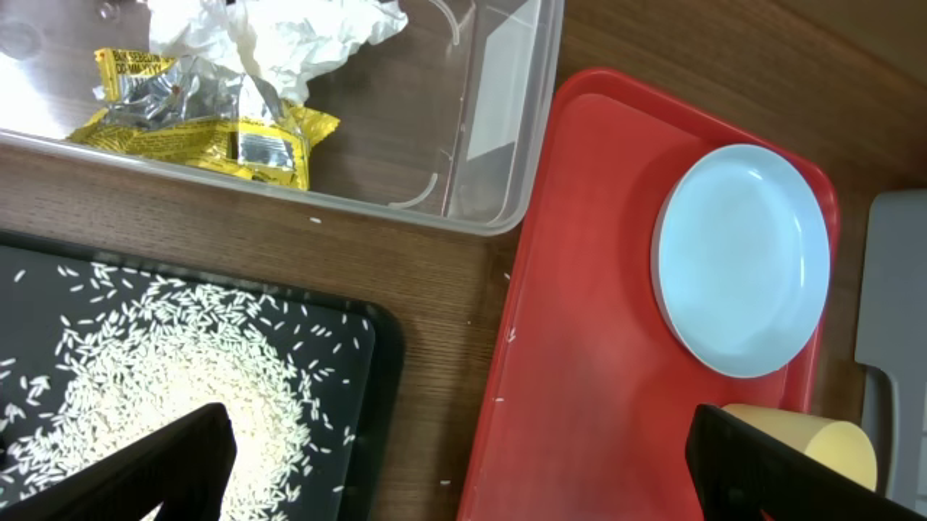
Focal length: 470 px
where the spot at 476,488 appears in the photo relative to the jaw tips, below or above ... Below
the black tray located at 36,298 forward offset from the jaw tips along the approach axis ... 13 cm
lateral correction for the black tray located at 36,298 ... Left
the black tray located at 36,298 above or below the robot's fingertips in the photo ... Above
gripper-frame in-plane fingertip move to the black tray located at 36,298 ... Left by 22 cm and down by 5 cm
